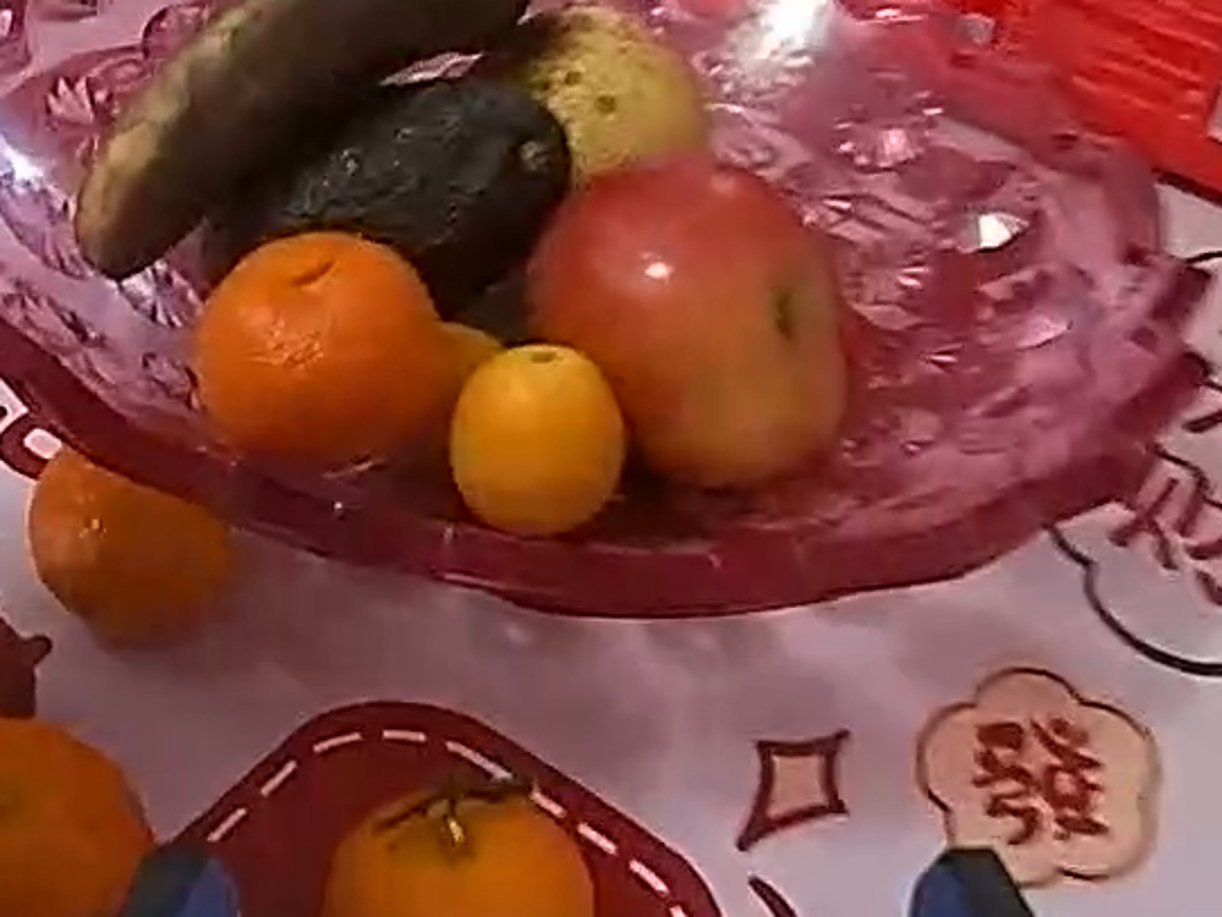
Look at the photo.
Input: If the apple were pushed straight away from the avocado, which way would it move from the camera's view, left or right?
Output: right
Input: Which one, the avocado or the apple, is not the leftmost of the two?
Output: the apple
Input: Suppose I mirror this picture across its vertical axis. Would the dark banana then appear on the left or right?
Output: right
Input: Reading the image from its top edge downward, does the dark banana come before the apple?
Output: yes
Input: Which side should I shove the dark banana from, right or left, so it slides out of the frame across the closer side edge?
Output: right
